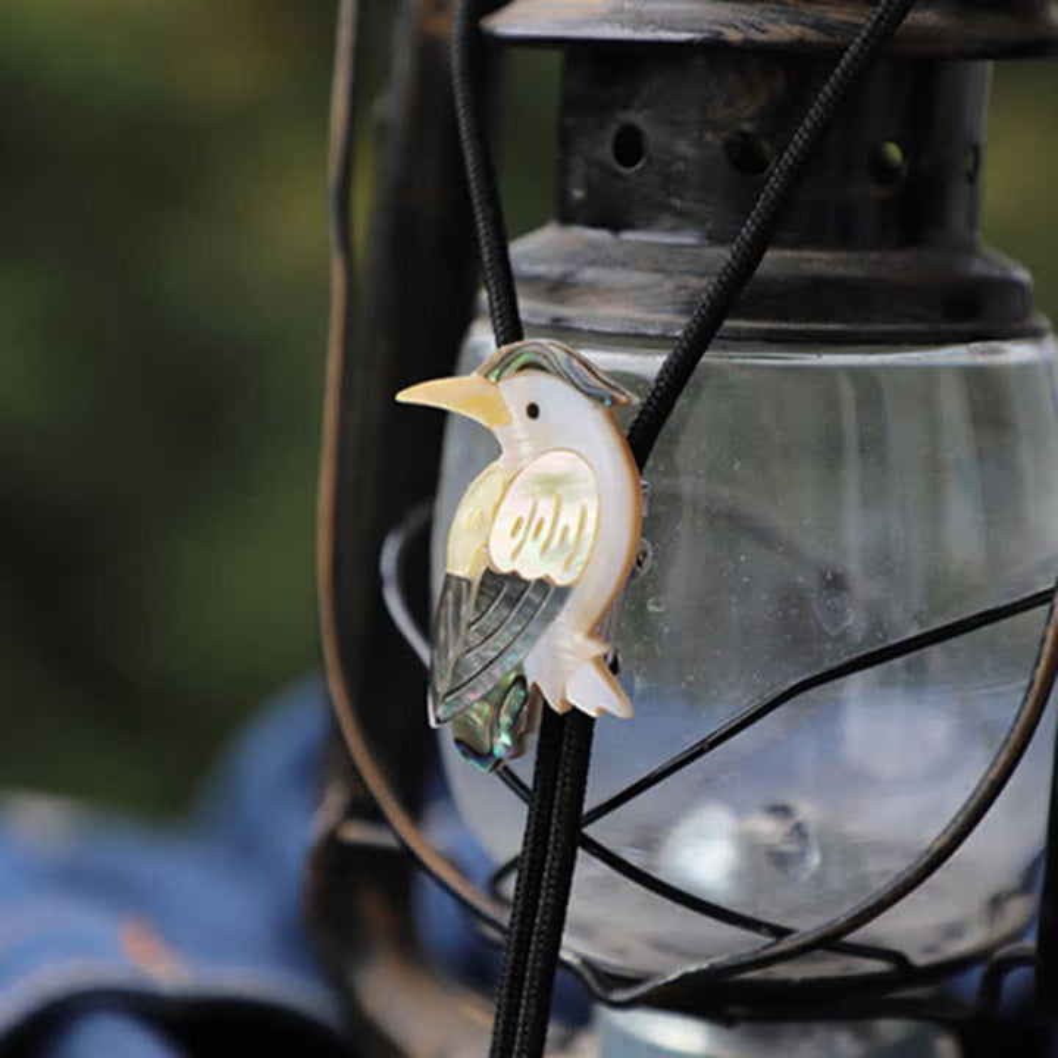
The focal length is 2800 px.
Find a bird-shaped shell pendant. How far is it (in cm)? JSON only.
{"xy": [532, 548], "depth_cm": 36.3}
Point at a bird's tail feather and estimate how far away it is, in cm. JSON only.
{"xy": [498, 723], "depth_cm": 36.7}
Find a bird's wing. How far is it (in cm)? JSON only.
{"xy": [485, 635], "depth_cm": 36.7}
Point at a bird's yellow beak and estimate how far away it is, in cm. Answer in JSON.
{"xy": [462, 398], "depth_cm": 37.4}
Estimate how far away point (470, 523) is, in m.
0.38
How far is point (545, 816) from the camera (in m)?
0.37
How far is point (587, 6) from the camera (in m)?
0.39
